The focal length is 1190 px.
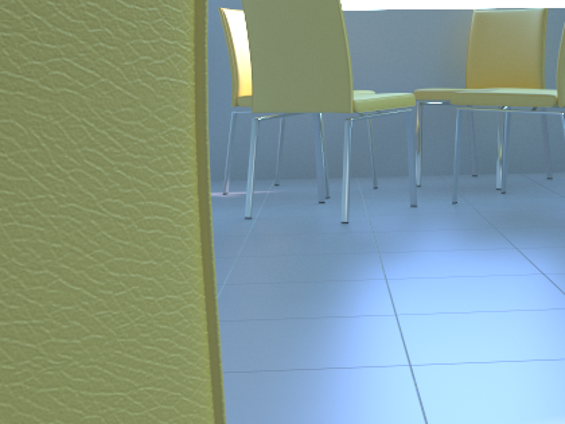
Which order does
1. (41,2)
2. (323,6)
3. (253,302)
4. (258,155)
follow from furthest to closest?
(258,155), (323,6), (253,302), (41,2)

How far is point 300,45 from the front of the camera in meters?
3.64

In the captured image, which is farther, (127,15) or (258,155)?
(258,155)

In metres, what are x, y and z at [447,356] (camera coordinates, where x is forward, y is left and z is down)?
(1.91, -0.26, 0.23)

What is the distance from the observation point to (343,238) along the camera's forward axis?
3.28m

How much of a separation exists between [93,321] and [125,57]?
0.07 m

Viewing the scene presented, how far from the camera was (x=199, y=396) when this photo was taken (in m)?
0.34

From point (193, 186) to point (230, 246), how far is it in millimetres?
2881

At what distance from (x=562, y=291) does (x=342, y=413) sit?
0.94 meters

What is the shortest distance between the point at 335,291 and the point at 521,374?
79cm

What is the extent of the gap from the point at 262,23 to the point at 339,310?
5.20 ft

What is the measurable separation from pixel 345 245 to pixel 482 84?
1.93 m

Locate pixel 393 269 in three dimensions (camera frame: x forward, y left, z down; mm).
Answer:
(2751, -256, 134)

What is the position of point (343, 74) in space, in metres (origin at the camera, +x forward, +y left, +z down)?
(3.60, -0.18, -0.41)

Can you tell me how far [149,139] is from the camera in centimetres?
32

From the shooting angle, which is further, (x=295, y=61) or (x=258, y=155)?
(x=258, y=155)

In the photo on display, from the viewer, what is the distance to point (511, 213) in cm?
372

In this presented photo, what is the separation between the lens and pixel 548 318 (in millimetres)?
2156

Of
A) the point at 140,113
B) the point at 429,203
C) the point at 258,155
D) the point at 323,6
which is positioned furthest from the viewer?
the point at 258,155

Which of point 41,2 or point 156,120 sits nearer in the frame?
point 41,2

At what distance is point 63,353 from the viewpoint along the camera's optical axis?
30 cm

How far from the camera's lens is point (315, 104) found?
3650mm

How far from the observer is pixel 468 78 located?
4.89 m
